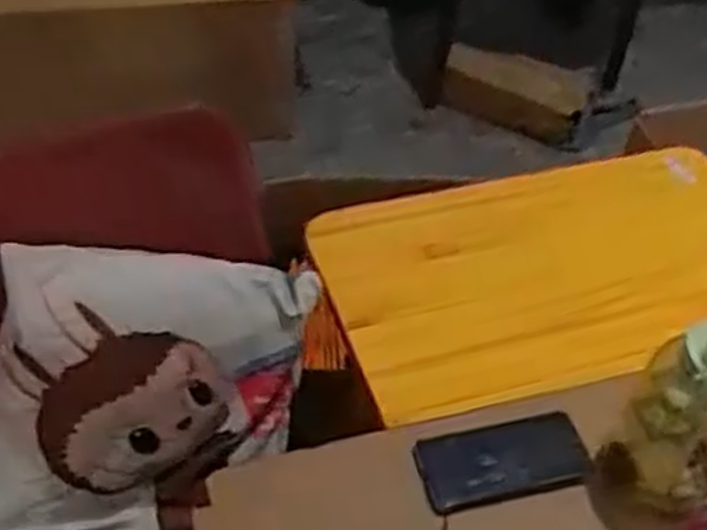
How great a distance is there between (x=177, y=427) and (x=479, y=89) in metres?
1.581

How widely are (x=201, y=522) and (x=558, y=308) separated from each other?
18.56 inches

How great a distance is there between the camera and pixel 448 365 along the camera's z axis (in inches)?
40.56

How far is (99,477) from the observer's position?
1.049 meters

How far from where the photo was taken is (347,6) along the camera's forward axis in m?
2.467

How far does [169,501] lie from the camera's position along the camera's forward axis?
3.619 ft

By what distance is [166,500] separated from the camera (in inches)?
43.46

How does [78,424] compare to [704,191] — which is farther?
[704,191]

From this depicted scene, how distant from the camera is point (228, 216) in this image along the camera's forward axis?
1.633m

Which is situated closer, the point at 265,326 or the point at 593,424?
the point at 593,424

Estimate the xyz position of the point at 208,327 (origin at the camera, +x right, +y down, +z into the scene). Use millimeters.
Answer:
(-160, 69, 1033)

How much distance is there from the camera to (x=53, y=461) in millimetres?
1023

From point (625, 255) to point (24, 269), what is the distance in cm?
69.1

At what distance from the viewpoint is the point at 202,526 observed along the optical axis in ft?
2.904

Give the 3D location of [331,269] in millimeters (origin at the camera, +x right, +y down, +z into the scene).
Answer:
(-26, 5, 1137)

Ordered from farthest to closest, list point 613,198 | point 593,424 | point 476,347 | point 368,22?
point 368,22 → point 613,198 → point 476,347 → point 593,424

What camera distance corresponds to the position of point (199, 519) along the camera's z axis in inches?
34.75

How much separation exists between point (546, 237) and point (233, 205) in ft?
2.151

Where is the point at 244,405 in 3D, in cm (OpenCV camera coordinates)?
(-12.7, 16.3, 109.1)

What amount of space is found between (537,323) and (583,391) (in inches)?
4.62

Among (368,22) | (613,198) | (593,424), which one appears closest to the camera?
(593,424)

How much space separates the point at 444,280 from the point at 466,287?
1.14 inches

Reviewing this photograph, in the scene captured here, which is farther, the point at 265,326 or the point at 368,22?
the point at 368,22
